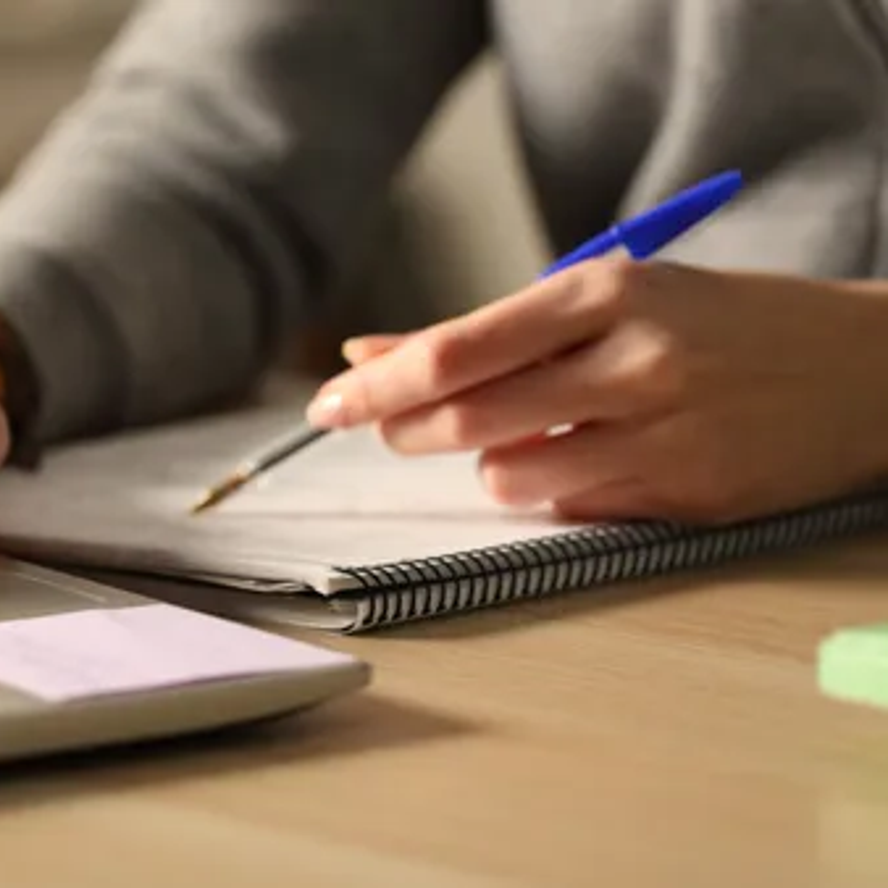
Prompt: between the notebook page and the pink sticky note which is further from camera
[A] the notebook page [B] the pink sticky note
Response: [A] the notebook page

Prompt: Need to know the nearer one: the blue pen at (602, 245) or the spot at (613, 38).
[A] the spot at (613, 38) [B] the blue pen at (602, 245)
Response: [B] the blue pen at (602, 245)

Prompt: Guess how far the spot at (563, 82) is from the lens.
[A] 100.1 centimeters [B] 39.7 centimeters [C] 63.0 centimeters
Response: [A] 100.1 centimeters

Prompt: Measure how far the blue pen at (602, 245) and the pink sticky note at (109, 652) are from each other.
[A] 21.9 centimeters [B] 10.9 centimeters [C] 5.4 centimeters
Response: [A] 21.9 centimeters

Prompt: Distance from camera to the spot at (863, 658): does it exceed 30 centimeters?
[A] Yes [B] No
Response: [A] Yes

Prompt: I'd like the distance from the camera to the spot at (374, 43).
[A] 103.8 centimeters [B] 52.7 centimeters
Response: [A] 103.8 centimeters

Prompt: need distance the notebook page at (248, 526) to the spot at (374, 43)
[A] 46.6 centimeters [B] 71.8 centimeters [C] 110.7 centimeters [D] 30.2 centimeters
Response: [D] 30.2 centimeters

